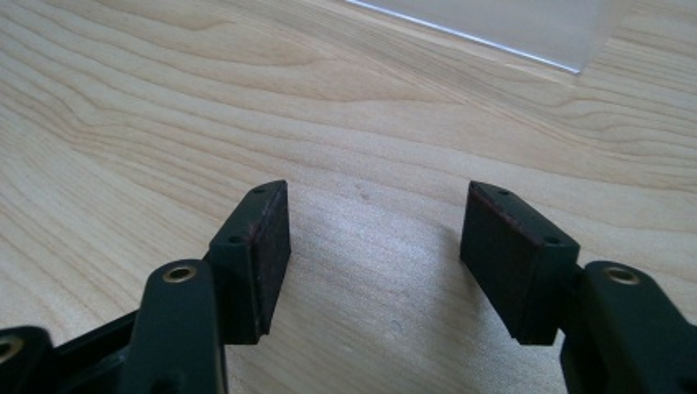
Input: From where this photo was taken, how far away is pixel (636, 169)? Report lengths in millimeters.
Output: 125 mm
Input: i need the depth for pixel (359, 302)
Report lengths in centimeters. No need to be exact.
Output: 10 cm
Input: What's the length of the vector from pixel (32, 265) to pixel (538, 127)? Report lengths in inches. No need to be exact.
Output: 7 in
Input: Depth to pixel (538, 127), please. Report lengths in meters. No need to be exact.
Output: 0.13 m
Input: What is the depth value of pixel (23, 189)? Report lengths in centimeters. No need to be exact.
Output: 12 cm
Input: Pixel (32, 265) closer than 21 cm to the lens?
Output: yes
